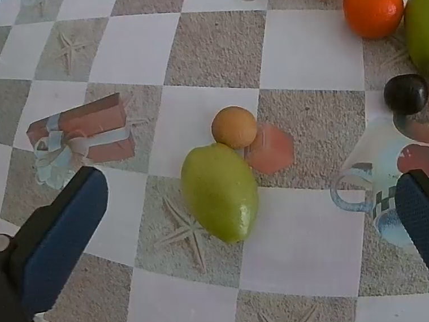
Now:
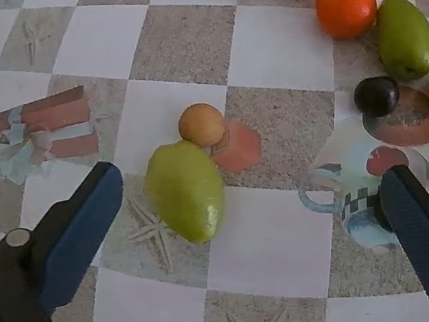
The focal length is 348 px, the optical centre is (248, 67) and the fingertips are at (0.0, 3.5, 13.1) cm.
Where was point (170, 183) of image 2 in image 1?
[203, 185]
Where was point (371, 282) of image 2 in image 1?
[401, 281]
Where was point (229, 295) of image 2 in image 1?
[260, 294]
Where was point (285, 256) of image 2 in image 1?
[317, 256]
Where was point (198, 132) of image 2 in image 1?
[231, 134]
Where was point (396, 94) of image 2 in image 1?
[425, 92]
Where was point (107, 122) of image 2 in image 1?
[143, 127]
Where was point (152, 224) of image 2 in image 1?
[186, 225]
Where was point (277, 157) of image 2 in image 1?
[310, 158]
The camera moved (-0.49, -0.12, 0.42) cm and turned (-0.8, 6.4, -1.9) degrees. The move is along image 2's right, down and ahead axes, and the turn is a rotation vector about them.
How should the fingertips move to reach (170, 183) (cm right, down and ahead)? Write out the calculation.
In image 1: (203, 185)
Lens distortion: too large to triangulate
Depth by eye ≈ 16.0 cm
Right of the camera ≈ -3.8 cm
Down from the camera ≈ 5.6 cm
From the fingertips = (right, down, depth) - fingertips = (-3.8, 5.6, 16.0) - (0.0, 3.5, 13.1) = (-3.8, 2.1, 2.9) cm
If I closed now, would that point be between the fingertips? no
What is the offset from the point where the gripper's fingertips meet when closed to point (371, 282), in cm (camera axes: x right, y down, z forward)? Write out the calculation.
In image 1: (401, 281)
Lens distortion: too large to triangulate
Depth by eye ≈ 15.8 cm
Right of the camera ≈ 6.8 cm
Down from the camera ≈ 11.9 cm
From the fingertips = (right, down, depth) - fingertips = (6.8, 11.9, 15.8) - (0.0, 3.5, 13.1) = (6.8, 8.4, 2.7) cm
If I closed now, would that point be between the fingertips? no
